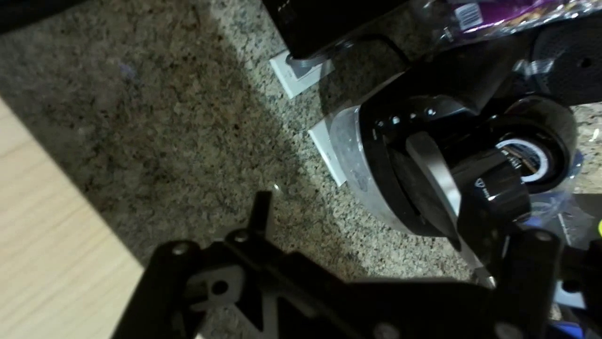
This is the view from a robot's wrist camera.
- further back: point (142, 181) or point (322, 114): point (322, 114)
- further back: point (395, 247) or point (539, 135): point (395, 247)
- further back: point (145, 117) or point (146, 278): point (145, 117)
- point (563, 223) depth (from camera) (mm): 867
